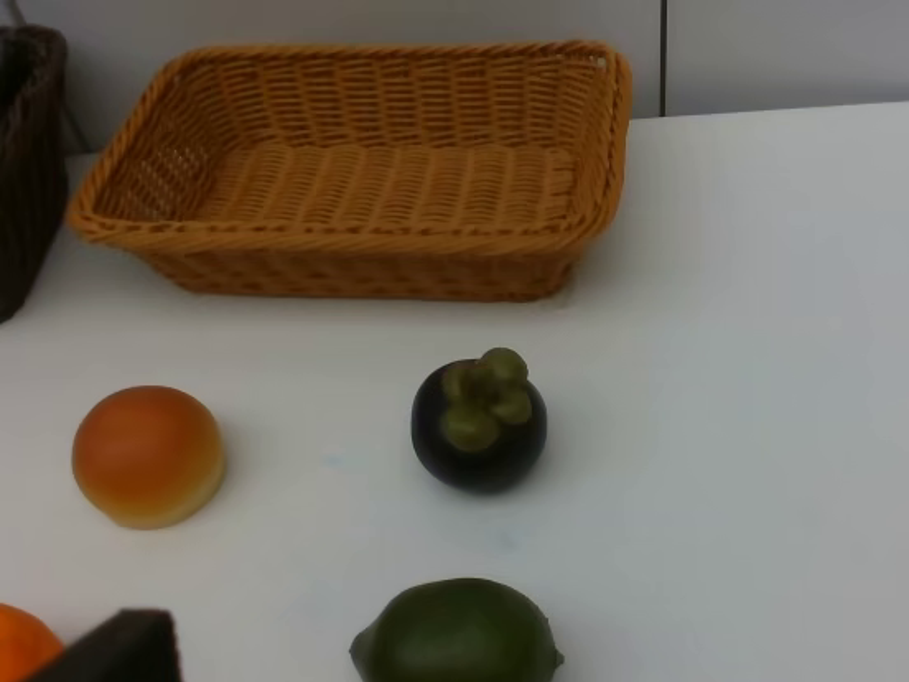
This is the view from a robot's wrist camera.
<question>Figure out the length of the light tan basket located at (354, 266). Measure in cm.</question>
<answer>29.6</answer>
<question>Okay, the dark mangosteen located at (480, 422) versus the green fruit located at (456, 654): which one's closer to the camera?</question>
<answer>green fruit</answer>
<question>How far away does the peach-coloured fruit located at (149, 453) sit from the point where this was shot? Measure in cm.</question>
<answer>44.7</answer>
